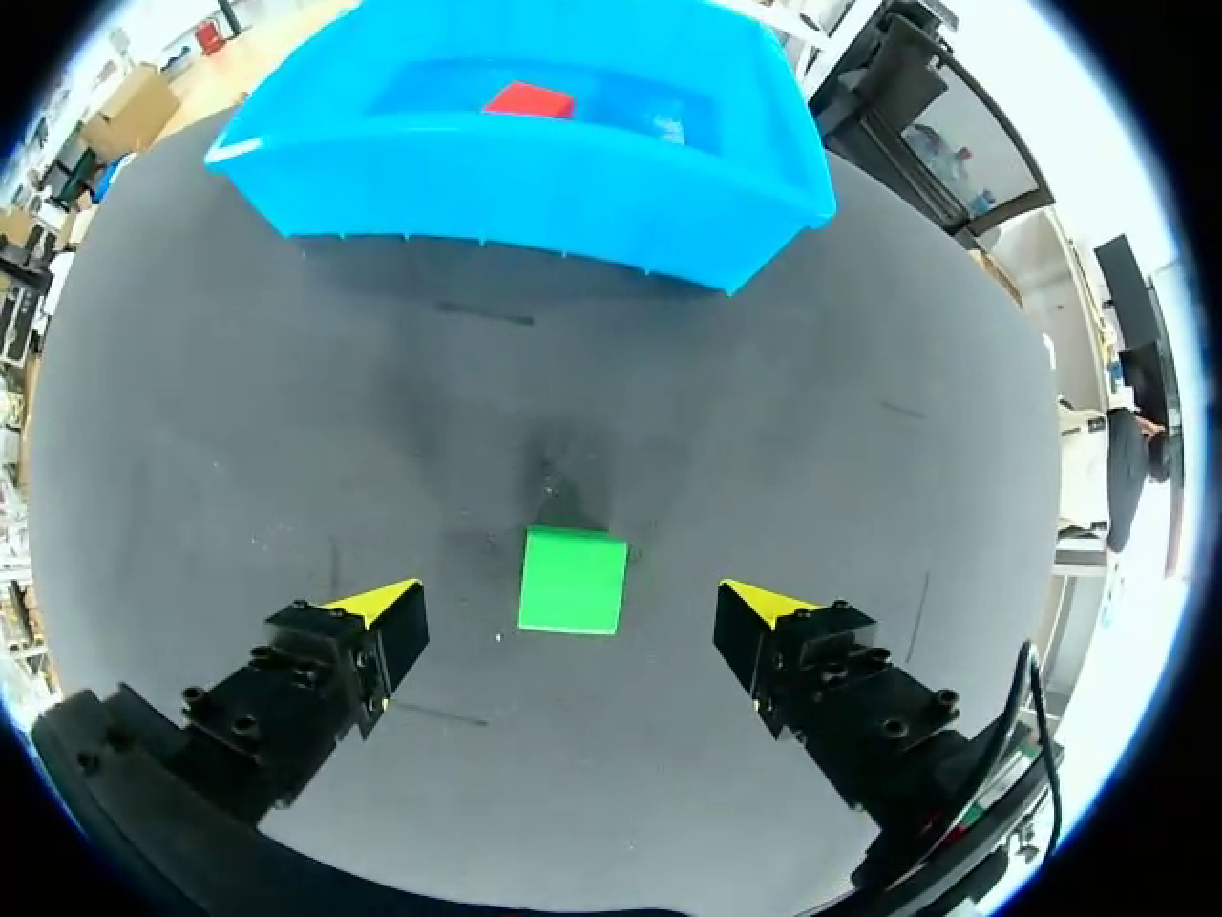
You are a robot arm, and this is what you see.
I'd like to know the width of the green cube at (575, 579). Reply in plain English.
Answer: I'd estimate 2.8 centimeters.
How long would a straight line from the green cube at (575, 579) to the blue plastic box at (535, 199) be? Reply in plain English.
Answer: I'd say 12.0 centimeters.
